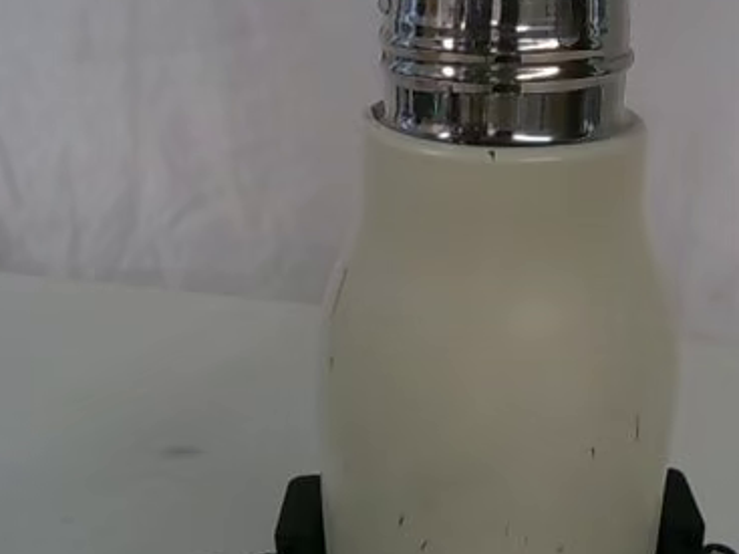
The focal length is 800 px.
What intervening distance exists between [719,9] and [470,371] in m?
0.410

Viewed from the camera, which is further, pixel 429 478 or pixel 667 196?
pixel 667 196

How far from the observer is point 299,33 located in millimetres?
523

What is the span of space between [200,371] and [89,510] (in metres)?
0.113

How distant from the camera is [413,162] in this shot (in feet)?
0.407

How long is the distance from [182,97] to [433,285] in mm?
482

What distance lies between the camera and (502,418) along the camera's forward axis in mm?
126

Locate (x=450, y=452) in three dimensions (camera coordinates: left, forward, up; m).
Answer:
(-0.013, 0.130, -0.028)

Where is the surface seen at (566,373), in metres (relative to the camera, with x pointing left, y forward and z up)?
(-0.032, 0.125, -0.015)

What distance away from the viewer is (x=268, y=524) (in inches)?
13.47

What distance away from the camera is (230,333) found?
498 mm

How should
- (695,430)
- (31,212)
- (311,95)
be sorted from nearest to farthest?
(695,430) → (311,95) → (31,212)

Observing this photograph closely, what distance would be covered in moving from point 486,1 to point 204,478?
299mm

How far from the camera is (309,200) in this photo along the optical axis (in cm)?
57.2

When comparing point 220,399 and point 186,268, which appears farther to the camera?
point 186,268

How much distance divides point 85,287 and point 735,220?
0.440 meters

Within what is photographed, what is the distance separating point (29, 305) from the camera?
1.800 ft

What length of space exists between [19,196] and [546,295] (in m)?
0.605

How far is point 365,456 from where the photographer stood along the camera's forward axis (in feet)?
0.461

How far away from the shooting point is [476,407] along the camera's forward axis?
126 millimetres

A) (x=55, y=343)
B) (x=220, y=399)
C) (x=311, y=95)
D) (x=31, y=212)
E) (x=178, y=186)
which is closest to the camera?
(x=220, y=399)

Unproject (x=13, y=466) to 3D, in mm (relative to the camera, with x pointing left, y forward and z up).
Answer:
(164, 390, -87)

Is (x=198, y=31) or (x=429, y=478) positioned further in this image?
(x=198, y=31)
